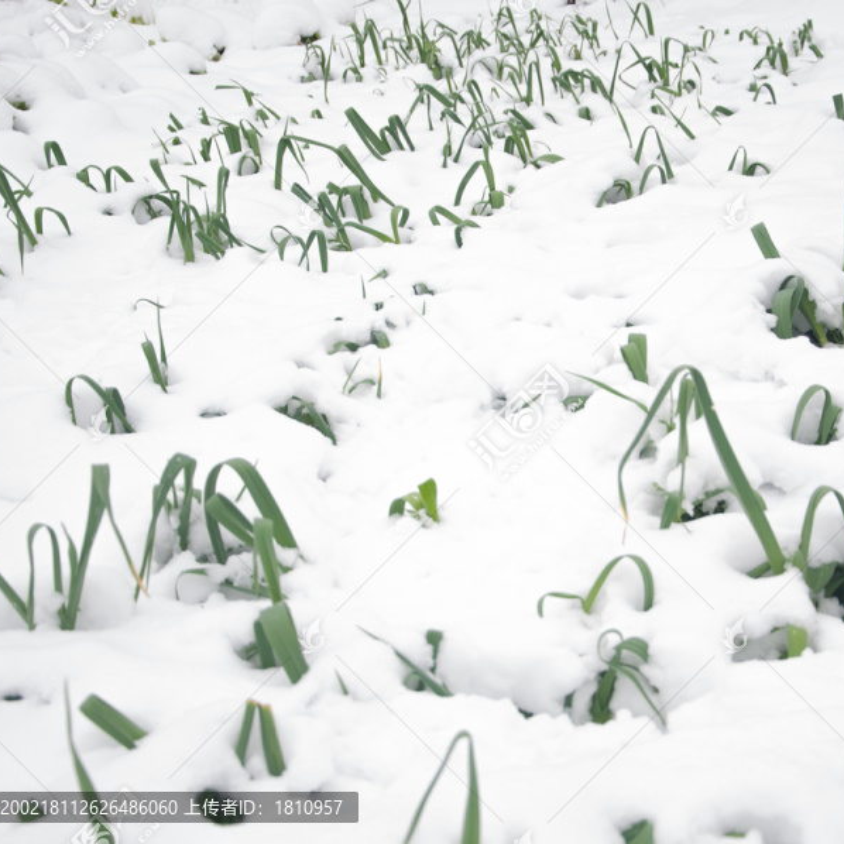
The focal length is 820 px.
Given the green leaf @ <282, 641> and the surface at <58, 483>, the farther one from the lens is the surface at <58, 483>.
Of the two, the surface at <692, 484> and the surface at <494, 642>, the farther is the surface at <692, 484>.
The distance between the lens and the surface at <542, 491> is 93 centimeters.
Straight-line distance, the green leaf @ <282, 641> to the surface at <542, 491>: 34 centimeters.
